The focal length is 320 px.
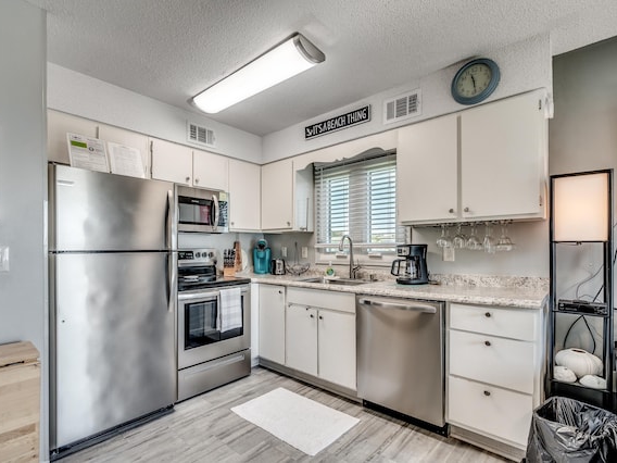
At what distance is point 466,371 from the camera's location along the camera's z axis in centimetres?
203

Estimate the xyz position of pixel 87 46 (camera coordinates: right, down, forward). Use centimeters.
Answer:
(-147, -123, 210)

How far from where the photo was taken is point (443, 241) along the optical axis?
2.61 m

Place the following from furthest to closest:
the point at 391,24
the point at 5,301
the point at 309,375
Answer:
the point at 309,375 → the point at 391,24 → the point at 5,301

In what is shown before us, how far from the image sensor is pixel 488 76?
7.40 feet

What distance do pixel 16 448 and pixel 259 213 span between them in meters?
2.84

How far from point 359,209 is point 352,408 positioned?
1.83 m

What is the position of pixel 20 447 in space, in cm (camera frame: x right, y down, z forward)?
(-118, 88, 128)

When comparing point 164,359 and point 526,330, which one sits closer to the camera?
point 526,330

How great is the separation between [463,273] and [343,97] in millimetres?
1821

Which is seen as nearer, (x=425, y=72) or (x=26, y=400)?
(x=26, y=400)

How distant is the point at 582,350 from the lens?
214 cm

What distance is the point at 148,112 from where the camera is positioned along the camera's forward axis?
2.83m

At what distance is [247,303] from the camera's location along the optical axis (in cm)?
307

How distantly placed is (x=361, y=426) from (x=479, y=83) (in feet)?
8.26

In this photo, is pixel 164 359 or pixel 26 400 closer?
pixel 26 400

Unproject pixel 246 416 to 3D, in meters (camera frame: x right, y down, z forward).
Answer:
(-0.46, 1.35, 2.34)

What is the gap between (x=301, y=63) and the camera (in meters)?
2.16

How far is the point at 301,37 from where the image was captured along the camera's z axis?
2.01 meters

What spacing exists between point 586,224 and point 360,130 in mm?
1792

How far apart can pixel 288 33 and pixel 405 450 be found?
2.67 meters

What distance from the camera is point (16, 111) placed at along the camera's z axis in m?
1.63

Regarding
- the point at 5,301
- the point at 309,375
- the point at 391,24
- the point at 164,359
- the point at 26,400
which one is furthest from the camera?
the point at 309,375
